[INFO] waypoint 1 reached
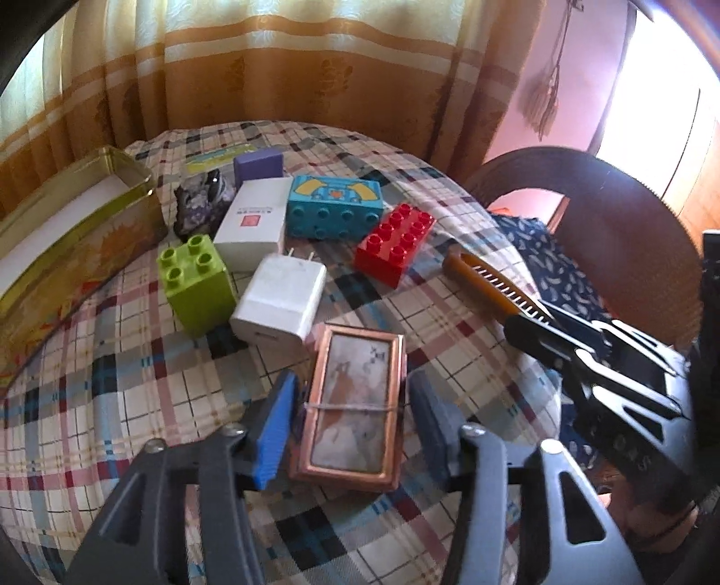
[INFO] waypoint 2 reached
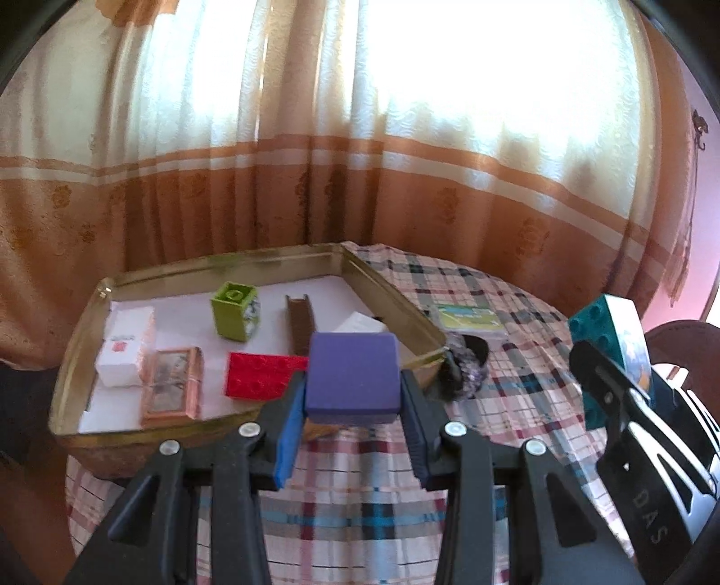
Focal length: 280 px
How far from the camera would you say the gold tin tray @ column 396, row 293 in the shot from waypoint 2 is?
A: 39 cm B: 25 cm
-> B
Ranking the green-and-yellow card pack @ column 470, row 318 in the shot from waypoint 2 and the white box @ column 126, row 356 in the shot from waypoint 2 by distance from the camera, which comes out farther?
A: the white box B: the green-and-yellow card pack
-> B
